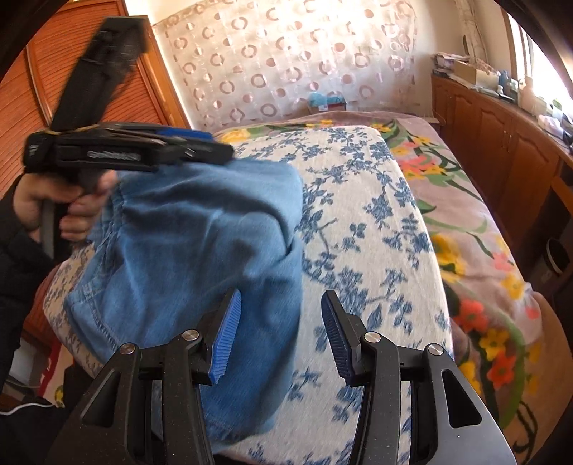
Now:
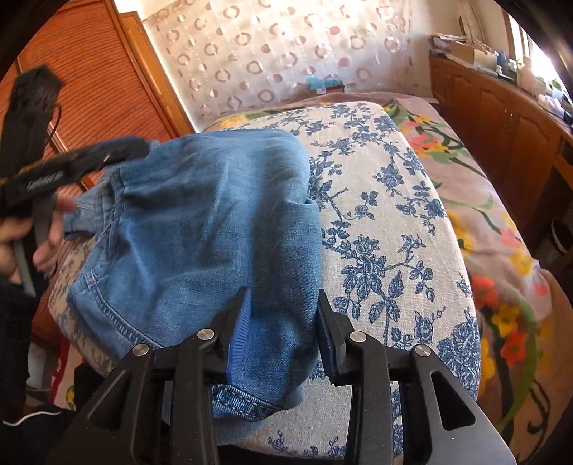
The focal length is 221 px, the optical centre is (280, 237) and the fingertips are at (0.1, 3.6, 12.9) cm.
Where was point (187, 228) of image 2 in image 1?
[179, 254]
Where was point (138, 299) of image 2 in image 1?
[130, 319]
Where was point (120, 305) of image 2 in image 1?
[114, 323]
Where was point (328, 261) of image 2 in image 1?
[312, 292]
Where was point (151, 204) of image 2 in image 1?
[147, 223]
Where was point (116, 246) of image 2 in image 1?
[112, 260]
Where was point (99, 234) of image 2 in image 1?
[98, 245]
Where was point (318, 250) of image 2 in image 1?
[302, 283]
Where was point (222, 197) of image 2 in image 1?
[214, 226]
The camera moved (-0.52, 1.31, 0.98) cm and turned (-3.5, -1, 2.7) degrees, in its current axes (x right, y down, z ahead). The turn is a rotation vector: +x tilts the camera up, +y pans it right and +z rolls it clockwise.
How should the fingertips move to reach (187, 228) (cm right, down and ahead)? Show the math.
In image 1: (179, 254)
Lens distortion: too large to triangulate
Estimated depth ≈ 15.6 cm
Right of the camera ≈ -7.0 cm
Down from the camera ≈ -0.6 cm
Offset = (right, down, depth) - fingertips = (-7.0, -0.6, 15.6) - (0.1, 3.6, 12.9) = (-7.1, -4.2, 2.7) cm
Between the fingers? no
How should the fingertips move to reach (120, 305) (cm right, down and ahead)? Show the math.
In image 1: (114, 323)
Lens distortion: too large to triangulate
Estimated depth ≈ 12.9 cm
Right of the camera ≈ -12.2 cm
Down from the camera ≈ 5.2 cm
Offset = (right, down, depth) - fingertips = (-12.2, 5.2, 12.9) - (0.1, 3.6, 12.9) = (-12.3, 1.6, 0.0) cm
Between the fingers? no
